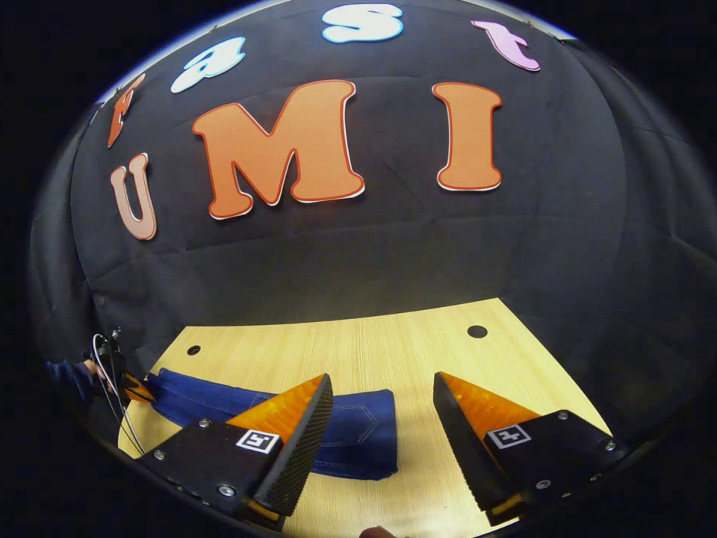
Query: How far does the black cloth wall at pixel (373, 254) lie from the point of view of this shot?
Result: 22.1 in.
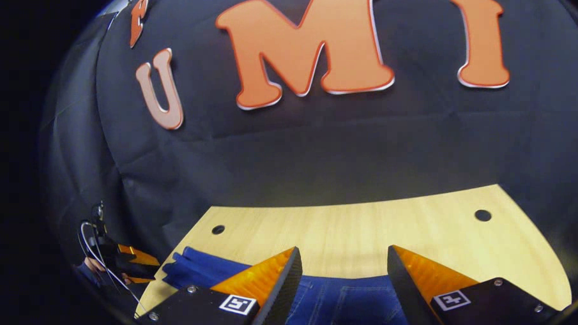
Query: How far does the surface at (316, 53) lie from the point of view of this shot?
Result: 14.8 in.
